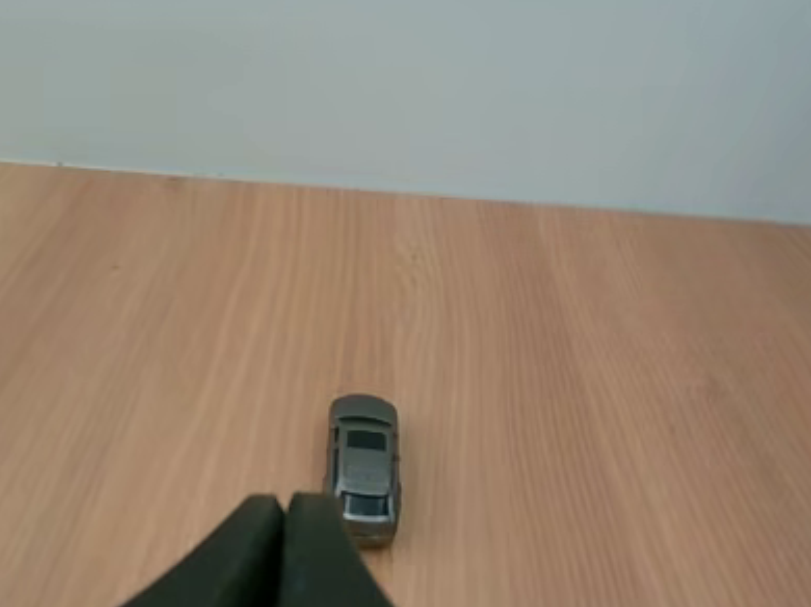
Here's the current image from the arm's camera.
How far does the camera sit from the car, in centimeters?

30

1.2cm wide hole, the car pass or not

no

